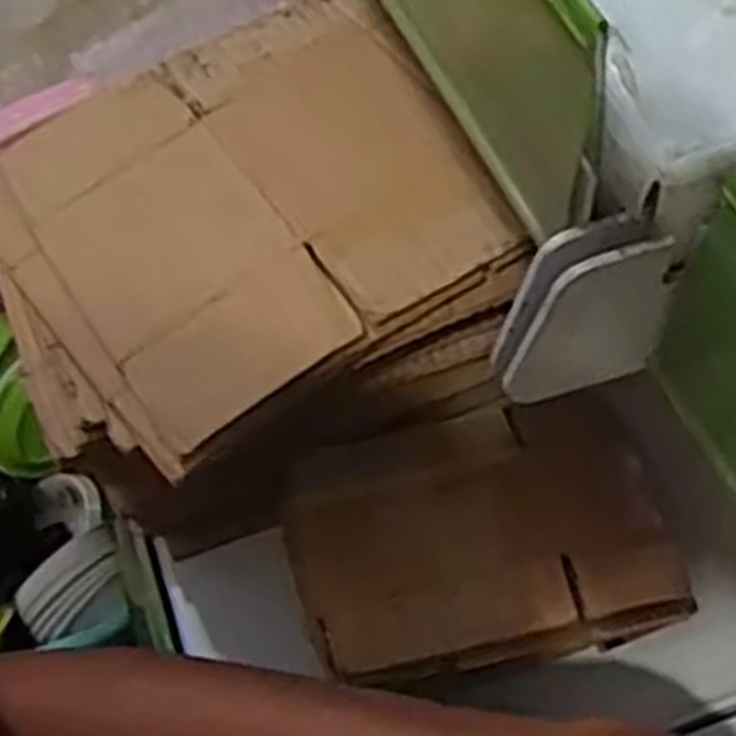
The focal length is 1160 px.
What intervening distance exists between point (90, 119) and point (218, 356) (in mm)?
131

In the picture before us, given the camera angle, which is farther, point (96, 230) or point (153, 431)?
point (96, 230)

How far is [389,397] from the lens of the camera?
0.481 meters

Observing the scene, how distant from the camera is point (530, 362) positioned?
189mm

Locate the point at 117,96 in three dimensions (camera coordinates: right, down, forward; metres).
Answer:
(-0.100, -0.108, 0.459)

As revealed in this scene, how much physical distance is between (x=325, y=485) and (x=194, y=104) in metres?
0.162

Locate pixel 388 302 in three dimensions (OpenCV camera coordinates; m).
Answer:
(0.007, -0.022, 0.393)

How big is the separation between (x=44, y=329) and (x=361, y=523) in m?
0.145

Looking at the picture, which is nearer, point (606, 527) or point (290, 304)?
point (290, 304)

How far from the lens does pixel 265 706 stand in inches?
15.25

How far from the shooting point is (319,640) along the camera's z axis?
1.441ft

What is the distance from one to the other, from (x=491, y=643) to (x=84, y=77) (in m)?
0.282

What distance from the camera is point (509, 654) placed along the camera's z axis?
1.448ft

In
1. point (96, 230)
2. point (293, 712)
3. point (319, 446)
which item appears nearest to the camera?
point (293, 712)

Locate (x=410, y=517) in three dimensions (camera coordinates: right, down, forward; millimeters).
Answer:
(17, 60, 467)

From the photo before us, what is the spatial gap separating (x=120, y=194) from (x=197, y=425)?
0.107 meters

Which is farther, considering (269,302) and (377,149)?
(377,149)

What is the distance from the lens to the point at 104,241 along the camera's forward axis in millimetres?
424

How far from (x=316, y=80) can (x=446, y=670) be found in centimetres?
23.6

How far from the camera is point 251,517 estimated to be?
504mm

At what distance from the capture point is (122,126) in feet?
1.480

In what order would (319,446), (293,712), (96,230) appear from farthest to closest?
(319,446), (96,230), (293,712)

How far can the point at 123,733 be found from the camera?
0.385 meters
